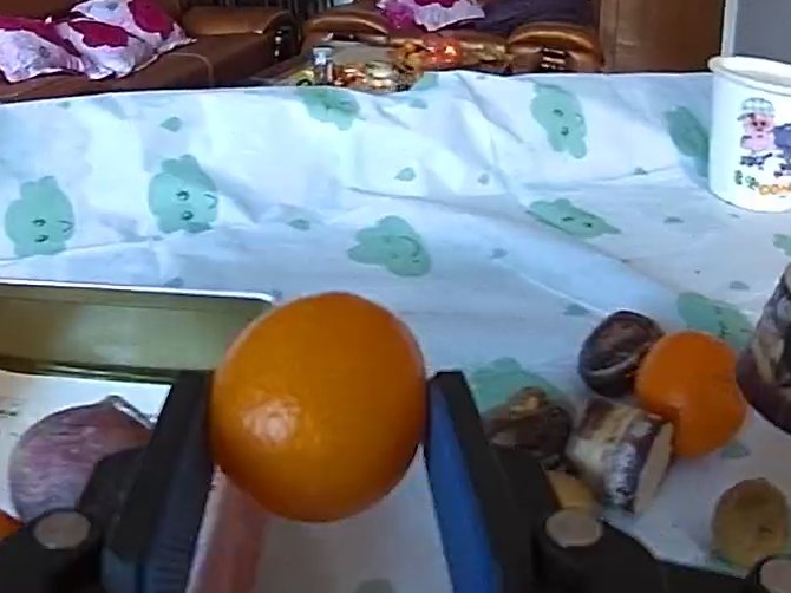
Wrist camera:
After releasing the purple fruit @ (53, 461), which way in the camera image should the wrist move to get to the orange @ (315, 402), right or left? right
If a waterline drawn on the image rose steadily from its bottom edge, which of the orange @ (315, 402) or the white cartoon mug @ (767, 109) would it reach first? the orange
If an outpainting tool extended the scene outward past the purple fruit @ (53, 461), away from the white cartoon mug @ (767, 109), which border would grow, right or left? left
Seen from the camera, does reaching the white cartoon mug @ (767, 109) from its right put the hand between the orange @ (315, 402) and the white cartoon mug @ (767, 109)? no
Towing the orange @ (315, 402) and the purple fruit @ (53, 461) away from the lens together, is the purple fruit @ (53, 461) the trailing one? no
